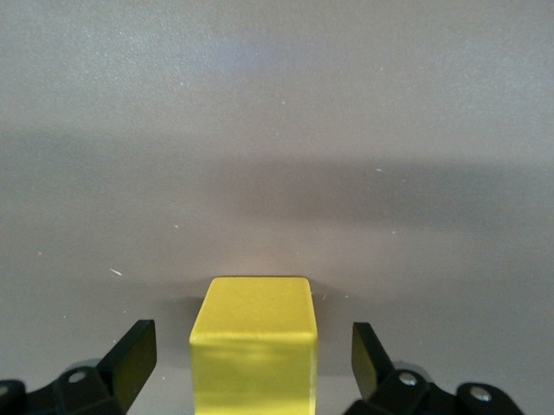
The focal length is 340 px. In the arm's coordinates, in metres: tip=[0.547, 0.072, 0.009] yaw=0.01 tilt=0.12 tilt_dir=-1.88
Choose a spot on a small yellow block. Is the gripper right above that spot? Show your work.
Small yellow block: pixel (254, 347)
Where the gripper would land: (257, 330)
Offset right in the image ≈ 0.003 m
Offset up in the image ≈ 0.015 m, after correcting for the viewing angle (in raw pixels, the point is below the landing spot)
Image right, in the arm's axes = (cos(yaw), sin(yaw)) = (cos(0.01), sin(0.01)) = (1.000, 0.010)
Image up, in the arm's axes = (-sin(yaw), cos(yaw)) = (-0.010, 1.000)
Move = offset right × image right + offset up × image up = 0.003 × (1.000, 0.010) + 0.015 × (-0.010, 1.000) = (0.003, 0.015) m
Goal = tip + move = (0.547, 0.072) + (0.003, 0.015) = (0.550, 0.087) m
Length of the move = √(0.003² + 0.015²) = 0.015 m
Lined up (within 0.02 m)? 0.015 < 0.02, so yes
